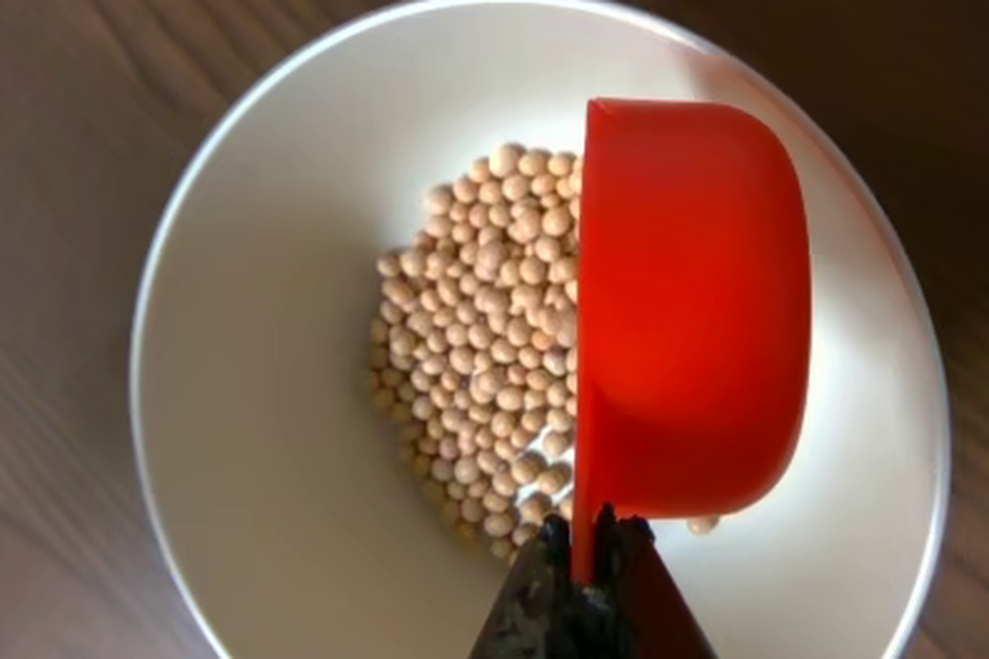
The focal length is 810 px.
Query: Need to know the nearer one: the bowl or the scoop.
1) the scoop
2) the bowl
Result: 1)
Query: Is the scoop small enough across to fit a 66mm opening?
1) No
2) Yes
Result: 2)
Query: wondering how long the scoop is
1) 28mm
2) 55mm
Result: 2)
